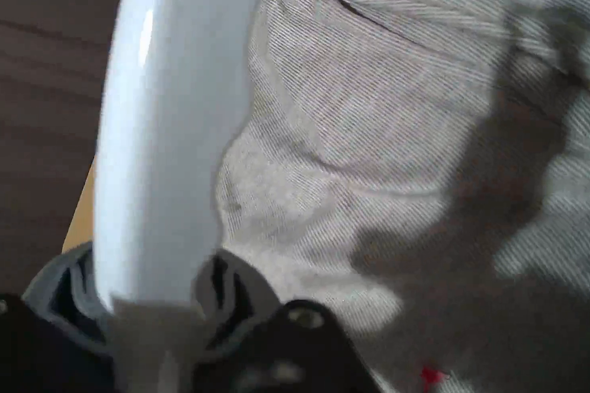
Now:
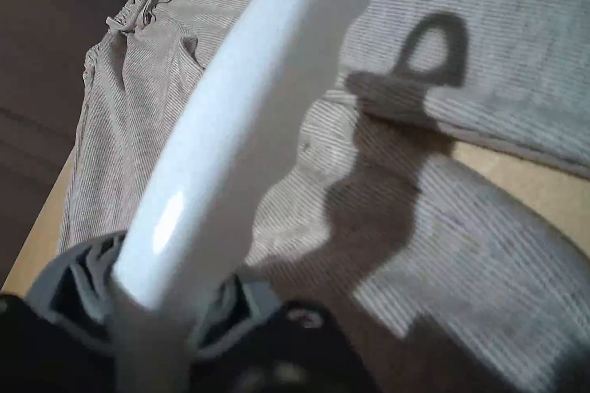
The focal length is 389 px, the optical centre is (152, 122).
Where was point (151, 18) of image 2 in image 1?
out of view
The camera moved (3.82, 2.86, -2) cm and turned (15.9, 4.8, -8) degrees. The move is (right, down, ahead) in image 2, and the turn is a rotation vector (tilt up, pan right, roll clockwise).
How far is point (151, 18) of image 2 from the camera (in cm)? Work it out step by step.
Match in image 1: out of view, so can't triangulate
Depth by eye ≈ 38.0 cm
